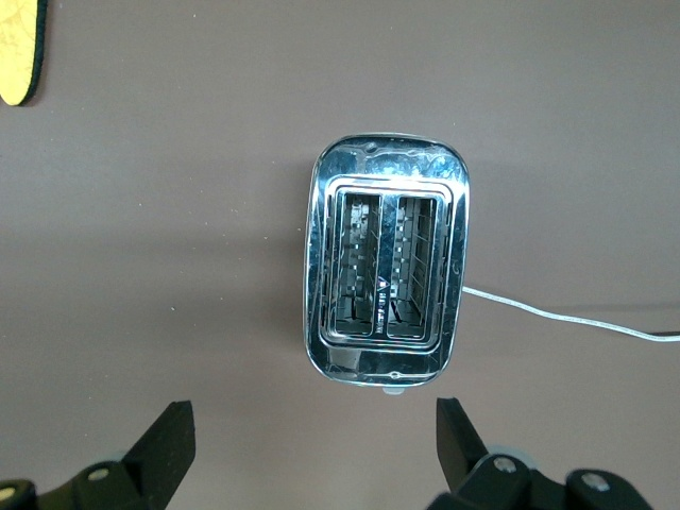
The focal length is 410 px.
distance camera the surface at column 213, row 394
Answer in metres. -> Roughly 0.608 metres
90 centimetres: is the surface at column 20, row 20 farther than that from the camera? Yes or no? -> No
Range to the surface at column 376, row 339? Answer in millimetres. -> Roughly 405 millimetres
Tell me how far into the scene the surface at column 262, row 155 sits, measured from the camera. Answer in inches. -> Roughly 22.0 inches
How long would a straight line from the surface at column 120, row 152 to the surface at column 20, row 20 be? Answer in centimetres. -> Roughly 20.4 centimetres
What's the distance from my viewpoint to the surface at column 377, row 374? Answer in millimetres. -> Roughly 408 millimetres
